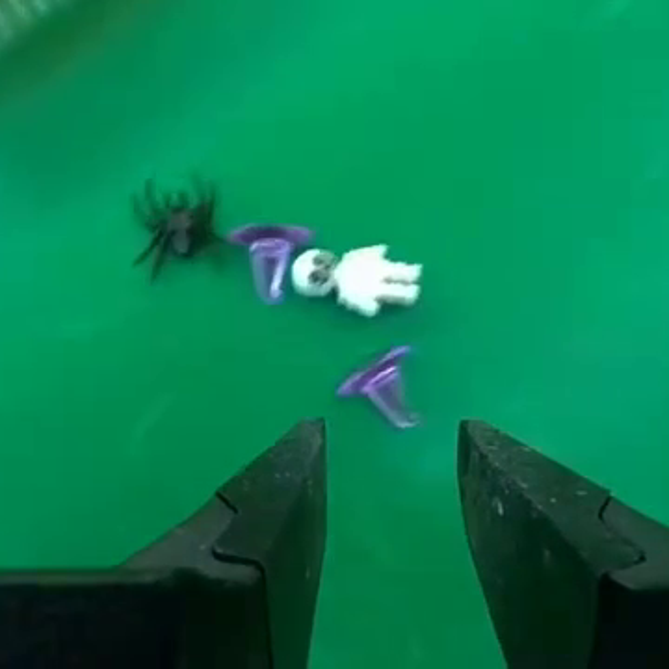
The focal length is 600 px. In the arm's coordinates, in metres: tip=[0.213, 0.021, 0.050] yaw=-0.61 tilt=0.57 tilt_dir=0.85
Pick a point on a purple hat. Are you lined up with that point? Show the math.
Purple hat: at (381, 383)
Spot straight below the gripper: (361, 456)
Gap right in the image ≈ 0.006 m
Gap up in the image ≈ 0.021 m
Image right, in the arm's axes = (cos(yaw), sin(yaw)) = (cos(-0.61), sin(-0.61)) = (0.820, -0.573)
Image up, in the arm's axes = (-sin(yaw), cos(yaw)) = (0.573, 0.820)
Move = gap right × image right + gap up × image up = 0.006 × (0.820, -0.573) + 0.021 × (0.573, 0.820) = (0.017, 0.014) m
Target = tip + move = (0.213, 0.021) + (0.017, 0.014) = (0.230, 0.035) m
Distance to move = √(0.017² + 0.014²) = 0.022 m
Lined up (within 0.02 m)? 0.022 ≥ 0.02, so no
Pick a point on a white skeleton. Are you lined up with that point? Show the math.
White skeleton: at (357, 279)
Spot straight below the gripper: (361, 456)
Gap right in the image ≈ -0.001 m
Gap up in the image ≈ 0.049 m
Image right, in the arm's axes = (cos(yaw), sin(yaw)) = (cos(-0.61), sin(-0.61)) = (0.820, -0.573)
Image up, in the arm's axes = (-sin(yaw), cos(yaw)) = (0.573, 0.820)
Move = gap right × image right + gap up × image up = -0.001 × (0.820, -0.573) + 0.049 × (0.573, 0.820) = (0.027, 0.041) m
Target = tip + move = (0.213, 0.021) + (0.027, 0.041) = (0.240, 0.062) m
Distance to move = √(0.027² + 0.041²) = 0.049 m
Lined up (within 0.02 m)? 0.049 ≥ 0.02, so no
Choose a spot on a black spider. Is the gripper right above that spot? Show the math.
Black spider: at (177, 222)
Spot straight below the gripper: (361, 456)
Gap right in the image ≈ -0.054 m
Gap up in the image ≈ 0.068 m
Image right, in the arm's axes = (cos(yaw), sin(yaw)) = (cos(-0.61), sin(-0.61)) = (0.820, -0.573)
Image up, in the arm's axes = (-sin(yaw), cos(yaw)) = (0.573, 0.820)
Move = gap right × image right + gap up × image up = -0.054 × (0.820, -0.573) + 0.068 × (0.573, 0.820) = (-0.005, 0.087) m
Target = tip + move = (0.213, 0.021) + (-0.005, 0.087) = (0.208, 0.108) m
Distance to move = √((-0.005)² + 0.087²) = 0.087 m
Lined up (within 0.02 m)? 0.087 ≥ 0.02, so no
